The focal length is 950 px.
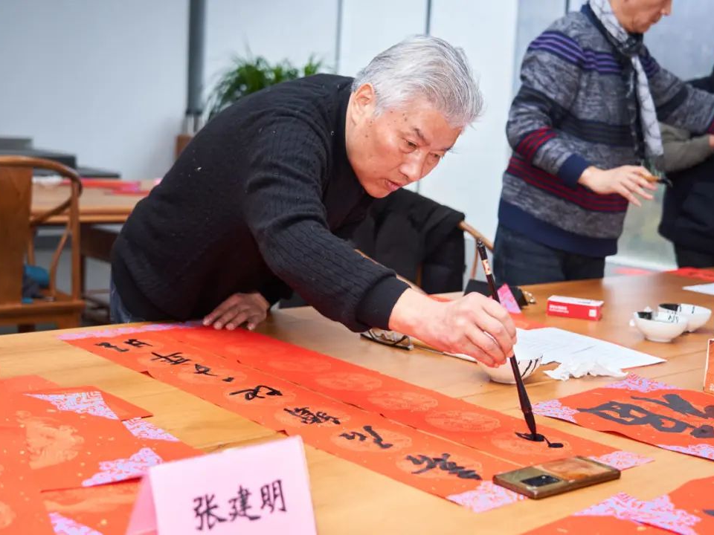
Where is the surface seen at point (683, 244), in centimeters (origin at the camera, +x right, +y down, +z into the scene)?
(117, -8, 338)

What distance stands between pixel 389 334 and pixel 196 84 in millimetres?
5543

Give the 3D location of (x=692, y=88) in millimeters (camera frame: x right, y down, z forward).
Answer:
(1016, -545, 2870)

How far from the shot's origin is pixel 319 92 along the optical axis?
1.54 meters

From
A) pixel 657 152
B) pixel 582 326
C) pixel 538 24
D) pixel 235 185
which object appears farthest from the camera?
pixel 538 24

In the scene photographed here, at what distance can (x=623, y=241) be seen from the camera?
17.6 feet

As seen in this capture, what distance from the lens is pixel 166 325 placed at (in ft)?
5.70

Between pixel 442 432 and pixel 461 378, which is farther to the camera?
pixel 461 378

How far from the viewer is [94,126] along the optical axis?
656 cm

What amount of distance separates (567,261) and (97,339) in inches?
57.8

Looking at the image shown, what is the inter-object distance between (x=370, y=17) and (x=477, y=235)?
5193mm

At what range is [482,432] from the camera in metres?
1.24

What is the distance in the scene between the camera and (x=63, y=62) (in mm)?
6331

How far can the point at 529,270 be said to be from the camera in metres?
2.63

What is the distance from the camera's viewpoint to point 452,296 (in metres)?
2.17

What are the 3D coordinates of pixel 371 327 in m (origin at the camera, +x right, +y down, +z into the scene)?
(0.02, 0.08, 1.30)

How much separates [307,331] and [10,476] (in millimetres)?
851

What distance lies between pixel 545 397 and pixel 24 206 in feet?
6.65

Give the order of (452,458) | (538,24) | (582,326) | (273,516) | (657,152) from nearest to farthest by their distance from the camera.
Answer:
(273,516)
(452,458)
(582,326)
(657,152)
(538,24)

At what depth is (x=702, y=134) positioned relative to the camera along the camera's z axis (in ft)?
10.4

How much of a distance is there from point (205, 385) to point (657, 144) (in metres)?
1.66

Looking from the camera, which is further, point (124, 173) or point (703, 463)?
point (124, 173)

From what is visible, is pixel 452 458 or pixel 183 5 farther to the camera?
pixel 183 5
